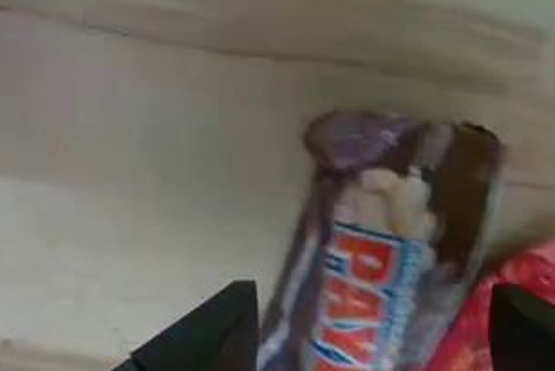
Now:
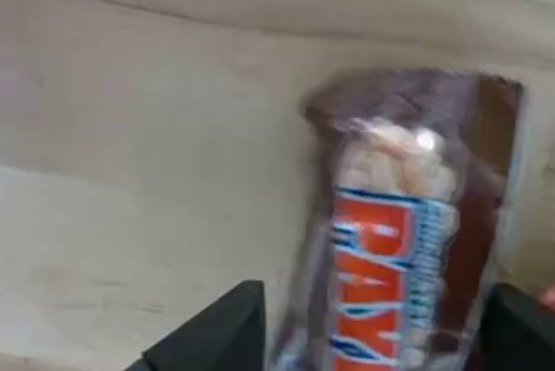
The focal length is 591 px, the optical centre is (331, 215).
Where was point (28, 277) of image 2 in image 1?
[4, 271]
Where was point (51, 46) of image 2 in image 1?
[14, 61]
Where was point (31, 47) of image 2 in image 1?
out of view
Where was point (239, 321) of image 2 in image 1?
on the gripper
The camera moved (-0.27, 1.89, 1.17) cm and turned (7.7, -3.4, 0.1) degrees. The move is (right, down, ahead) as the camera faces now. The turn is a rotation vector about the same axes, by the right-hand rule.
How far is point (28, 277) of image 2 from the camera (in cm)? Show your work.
Same point in image 1: (4, 271)
Lens distortion: small
With the camera's turn undone = (4, 271) rotated by (-7.7, 3.4, -0.1) degrees = (42, 350)
Parallax in y = 350 - 277 = 73 px
Pixels from centre = 350 - 215 = 135 px
Depth = (focal length * move down - pixels from centre * move ahead) / parallax = (591 * 1.89 - 135 * 1.17) / 73 = (1116.99 - 157.95) / 73 = 959.04 / 73 = 13.1 cm
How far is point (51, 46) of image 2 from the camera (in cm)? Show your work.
Same point in image 1: (14, 61)
Lens distortion: small
With the camera's turn undone = (14, 61) rotated by (-7.7, 3.4, -0.1) degrees = (65, 147)
Parallax in y = 147 - 46 = 101 px
Pixels from centre = 147 - 215 = -68 px
Depth = (focal length * move down - pixels from centre * move ahead) / parallax = (591 * 1.89 - (-68) * 1.17) / 101 = (1116.99 - (-79.56)) / 101 = 1196.55 / 101 = 11.8 cm
